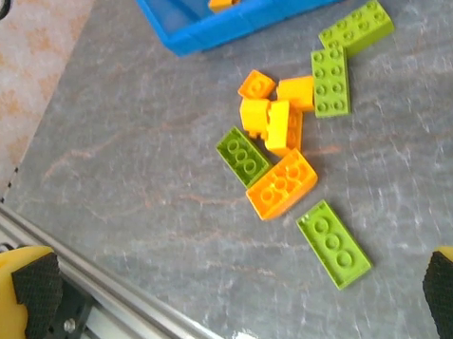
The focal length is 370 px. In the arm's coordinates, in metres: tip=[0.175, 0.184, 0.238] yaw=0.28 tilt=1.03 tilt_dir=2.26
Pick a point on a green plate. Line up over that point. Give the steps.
Green plate: at (334, 243)
Where the gripper would land: (418, 289)
Error right in the image ≈ -0.055 m
Error up in the image ≈ 0.037 m
Image right, in the arm's axes = (cos(yaw), sin(yaw)) = (cos(0.28), sin(0.28)) = (0.961, 0.276)
Image up, in the arm's axes = (-sin(yaw), cos(yaw)) = (-0.276, 0.961)
Move = error right × image right + error up × image up = -0.055 × (0.961, 0.276) + 0.037 × (-0.276, 0.961) = (-0.063, 0.020) m
Goal = tip + move = (0.175, 0.184) + (-0.063, 0.020) = (0.112, 0.204) m
Distance to move = √((-0.063)² + 0.020²) = 0.066 m
Lined up already (within 0.02 m)? 0.066 ≥ 0.02, so no
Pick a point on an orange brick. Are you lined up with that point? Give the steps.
Orange brick: at (282, 182)
Where the gripper would land: (418, 289)
Error right in the image ≈ -0.094 m
Error up in the image ≈ 0.092 m
Image right, in the arm's axes = (cos(yaw), sin(yaw)) = (cos(0.28), sin(0.28)) = (0.961, 0.276)
Image up, in the arm's axes = (-sin(yaw), cos(yaw)) = (-0.276, 0.961)
Move = error right × image right + error up × image up = -0.094 × (0.961, 0.276) + 0.092 × (-0.276, 0.961) = (-0.116, 0.062) m
Goal = tip + move = (0.175, 0.184) + (-0.116, 0.062) = (0.059, 0.246) m
Distance to move = √((-0.116)² + 0.062²) = 0.132 m
Lined up (within 0.02 m)? 0.132 ≥ 0.02, so no
